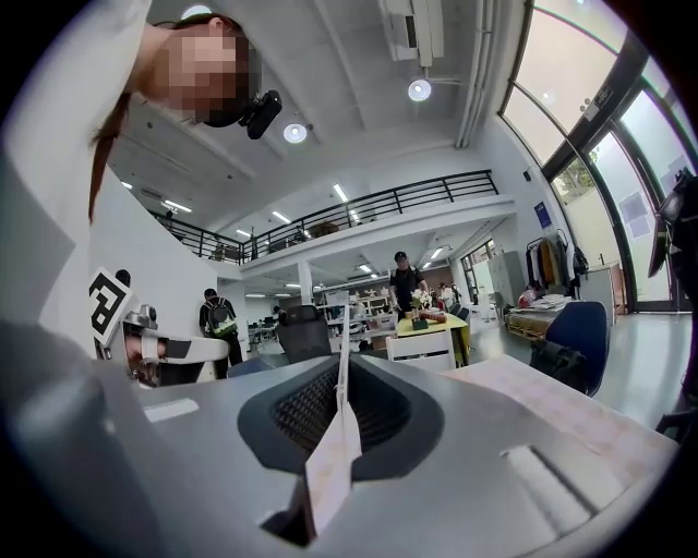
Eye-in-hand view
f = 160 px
Of the spot at pixel (383, 348) and the spot at pixel (473, 247), the one with the larger depth is the spot at pixel (473, 247).
Seen from the camera, the spot at pixel (261, 316) lies at a depth of 6.51 m.
Measured from the camera, the closer of the spot at pixel (358, 189) and the spot at pixel (479, 325) is the spot at pixel (479, 325).
From the camera's viewpoint, the farther of the spot at pixel (259, 142) and the spot at pixel (465, 320) is the spot at pixel (259, 142).
